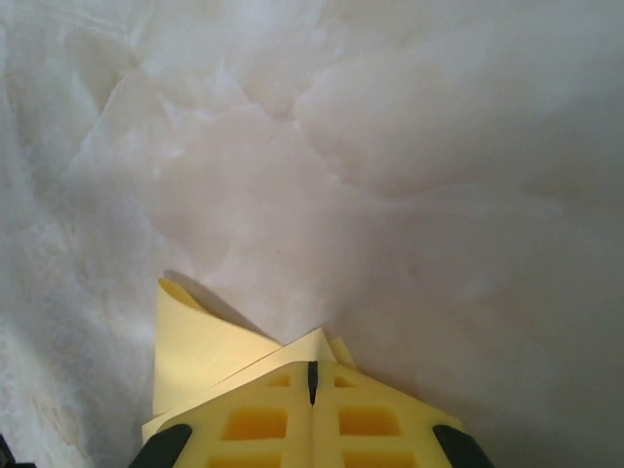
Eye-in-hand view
Say which is more distant from the camera: the surface at (563, 433) or the surface at (276, 72). the surface at (276, 72)
How far away does the surface at (454, 408) sit from the point where this was shot, in m? Round it. about 0.08 metres
Guess how far the surface at (390, 42) is from the lens. Use m. Round it. about 0.07 metres
Please tell me the depth of the surface at (448, 30) as seen from the camera. Use m. Round it. about 0.07 metres
the depth at the surface at (515, 161), in m? Round it. about 0.06 metres
